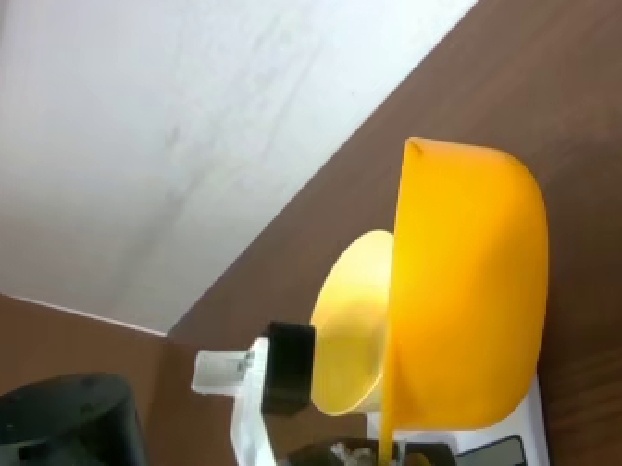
1. How much farther from the camera is the surface at (2,322) than the surface at (189,132) in inches? Digits only.
13.2
2. Between the surface at (445,270) and the surface at (173,274), how much farther out is the latter in inches? Digits only.
35.9
3. Estimate the real-world distance between the surface at (2,322) and the surface at (13,172). Measure in inches. Digits only.
14.0
4. How much larger is the depth of the surface at (324,352) than that of the surface at (591,285) in inches? Digits only.
3.7
5. I want to know how far the surface at (13,172) is from the camera. Measure in inches. Digits only.
33.3
